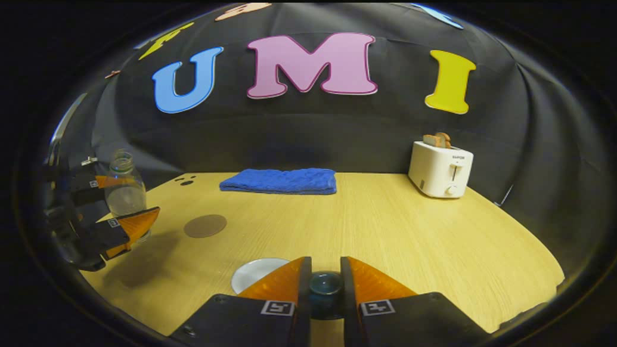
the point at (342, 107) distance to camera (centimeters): 57.7
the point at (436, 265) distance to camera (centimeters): 22.0
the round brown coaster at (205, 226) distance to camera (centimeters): 37.9
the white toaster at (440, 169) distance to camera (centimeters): 43.0
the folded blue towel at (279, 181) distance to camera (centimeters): 61.6
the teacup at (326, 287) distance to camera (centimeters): 9.8
